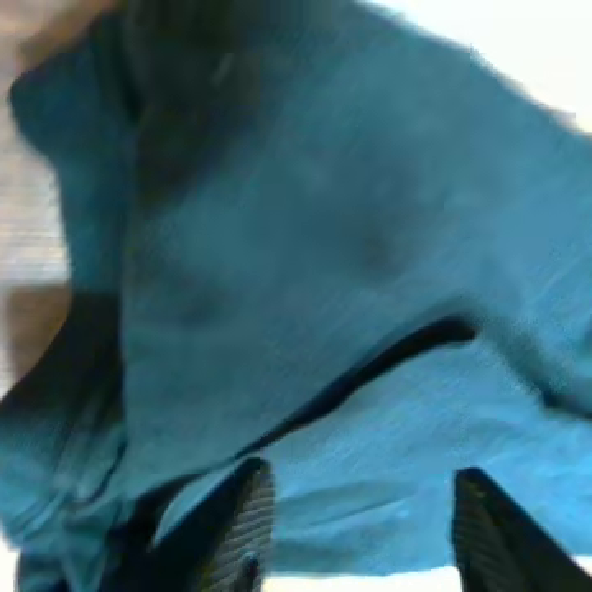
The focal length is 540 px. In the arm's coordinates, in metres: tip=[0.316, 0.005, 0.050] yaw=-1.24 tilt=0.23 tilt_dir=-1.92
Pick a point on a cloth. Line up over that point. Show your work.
Cloth: at (403, 296)
Spot straight below the gripper: (334, 348)
Error right in the picture ≈ 0.017 m
Error up in the picture ≈ 0.011 m
Picture right, in the arm's axes = (cos(yaw), sin(yaw)) = (cos(-1.24), sin(-1.24)) = (0.325, -0.946)
Picture up, in the arm's axes = (-sin(yaw), cos(yaw)) = (0.946, 0.325)
Move = error right × picture right + error up × picture up = 0.017 × (0.325, -0.946) + 0.011 × (0.946, 0.325) = (0.016, -0.013) m
New position = tip + move = (0.316, 0.005) + (0.016, -0.013) = (0.332, -0.008) m
Length of the move = √(0.016² + (-0.013)²) = 0.021 m
Lined up to begin with (within 0.02 m)? 0.021 ≥ 0.02, so no
